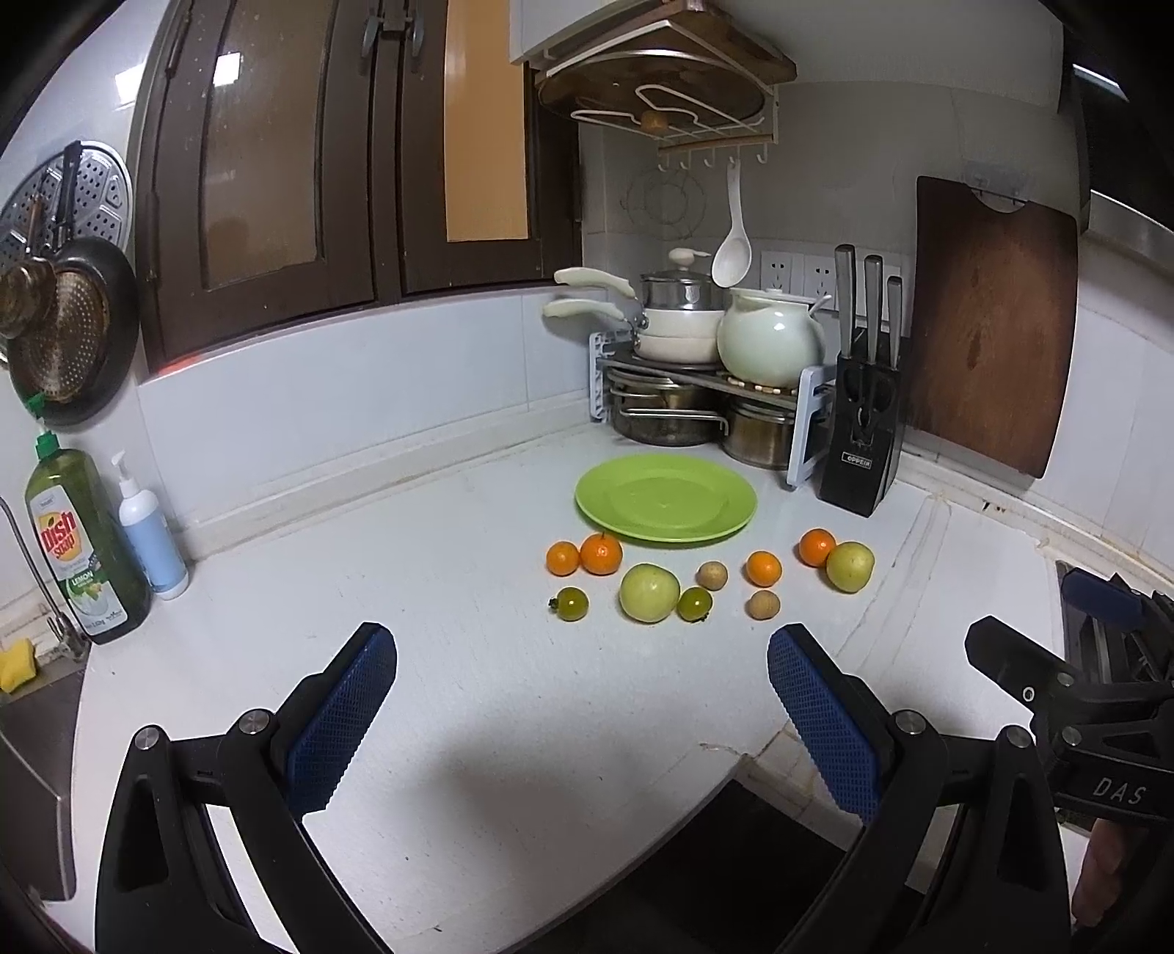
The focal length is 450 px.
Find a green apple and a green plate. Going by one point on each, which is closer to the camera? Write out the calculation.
Green apple: at (850, 564), depth ≈ 36.7 cm
Green plate: at (662, 498), depth ≈ 55.5 cm
Depths: 36.7 < 55.5
Answer: green apple
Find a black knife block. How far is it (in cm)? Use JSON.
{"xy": [866, 422], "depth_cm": 47.1}
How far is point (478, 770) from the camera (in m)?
0.248
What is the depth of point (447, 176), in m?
0.566
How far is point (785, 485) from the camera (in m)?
0.593
